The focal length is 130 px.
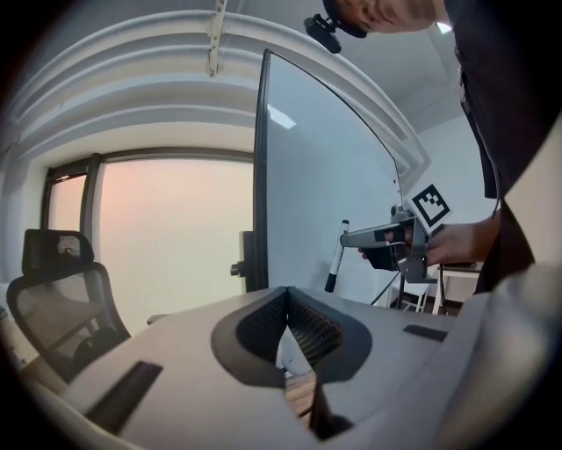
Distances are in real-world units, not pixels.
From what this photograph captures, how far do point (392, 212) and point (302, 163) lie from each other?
21.3 centimetres

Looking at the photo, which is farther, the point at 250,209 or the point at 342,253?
the point at 250,209

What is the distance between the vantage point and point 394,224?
0.610 ft

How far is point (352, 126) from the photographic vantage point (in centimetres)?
43.2

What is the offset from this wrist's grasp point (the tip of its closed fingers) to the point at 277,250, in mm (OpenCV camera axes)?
(-17, -10, 114)

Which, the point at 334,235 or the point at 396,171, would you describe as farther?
the point at 396,171

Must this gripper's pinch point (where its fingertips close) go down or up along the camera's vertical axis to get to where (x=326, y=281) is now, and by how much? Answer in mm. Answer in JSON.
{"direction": "down", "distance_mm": 77}

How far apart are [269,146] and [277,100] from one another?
14.0cm

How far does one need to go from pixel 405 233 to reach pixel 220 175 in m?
1.094

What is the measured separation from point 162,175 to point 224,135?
21.49 inches

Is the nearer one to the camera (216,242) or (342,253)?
(342,253)

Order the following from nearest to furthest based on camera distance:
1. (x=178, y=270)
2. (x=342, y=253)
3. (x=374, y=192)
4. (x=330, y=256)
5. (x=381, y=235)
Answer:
(x=381, y=235) < (x=342, y=253) < (x=330, y=256) < (x=374, y=192) < (x=178, y=270)

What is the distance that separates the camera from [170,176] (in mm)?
775

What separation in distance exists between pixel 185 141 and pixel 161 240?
2.339 ft

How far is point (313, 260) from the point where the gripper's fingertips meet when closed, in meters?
0.166

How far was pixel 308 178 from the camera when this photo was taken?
267 millimetres

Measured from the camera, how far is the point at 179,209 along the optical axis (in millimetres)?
805

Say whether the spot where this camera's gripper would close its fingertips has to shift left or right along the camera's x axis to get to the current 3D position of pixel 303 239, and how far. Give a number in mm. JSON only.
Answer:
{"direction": "right", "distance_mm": 31}

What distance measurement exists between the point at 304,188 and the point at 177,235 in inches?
37.82

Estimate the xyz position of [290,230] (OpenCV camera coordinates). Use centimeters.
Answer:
(1.3, 1.1, 23.8)

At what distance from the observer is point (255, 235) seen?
0.192 m

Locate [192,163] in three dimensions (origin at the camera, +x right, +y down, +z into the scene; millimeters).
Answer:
(-684, -461, 843)

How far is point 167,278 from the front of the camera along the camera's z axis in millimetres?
738

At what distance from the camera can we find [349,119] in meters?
0.427

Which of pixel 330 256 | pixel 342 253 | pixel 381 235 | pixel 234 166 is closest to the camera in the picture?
pixel 381 235

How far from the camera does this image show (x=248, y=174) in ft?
3.363

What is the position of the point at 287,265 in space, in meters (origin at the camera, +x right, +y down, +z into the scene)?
(0.008, 0.074, 0.233)
